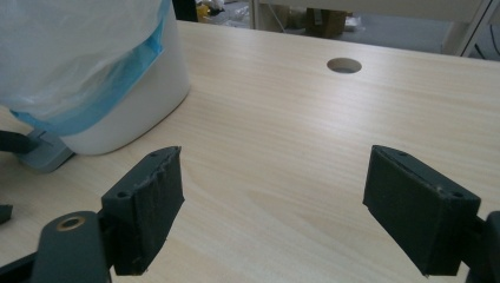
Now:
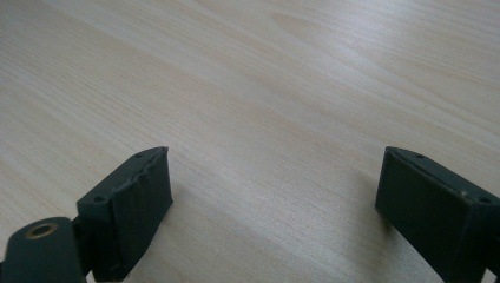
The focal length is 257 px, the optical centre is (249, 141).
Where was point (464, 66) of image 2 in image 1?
[376, 224]
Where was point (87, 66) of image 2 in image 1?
hidden
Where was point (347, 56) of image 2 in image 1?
[298, 222]
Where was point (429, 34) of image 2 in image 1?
[353, 198]
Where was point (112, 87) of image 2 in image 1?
hidden
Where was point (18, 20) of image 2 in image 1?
[78, 207]
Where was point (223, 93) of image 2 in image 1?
[216, 261]
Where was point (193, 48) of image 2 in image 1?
[196, 224]
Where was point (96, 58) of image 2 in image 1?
hidden
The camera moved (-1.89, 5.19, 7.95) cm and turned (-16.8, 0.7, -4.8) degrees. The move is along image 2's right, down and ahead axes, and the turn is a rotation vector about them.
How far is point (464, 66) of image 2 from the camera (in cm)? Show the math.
In image 1: (376, 224)
Lens distortion: small
With the camera's turn undone = (376, 224) rotated by (16.8, -0.7, 4.8) degrees = (362, 155)
Shift in x = 362 - 464 = -102 px
Pixels from centre = 362 - 249 = 113 px
Depth = (focal length * move right - pixels from centre * move ahead) / shift = (257 * (-1.89) - 113 * 7.95) / (-102) = (-485.73 - 898.35) / (-102) = -1384.08 / (-102) = 13.6 cm
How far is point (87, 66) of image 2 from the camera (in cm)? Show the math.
In image 1: hidden, so can't triangulate
Estimated depth ≈ 13.8 cm
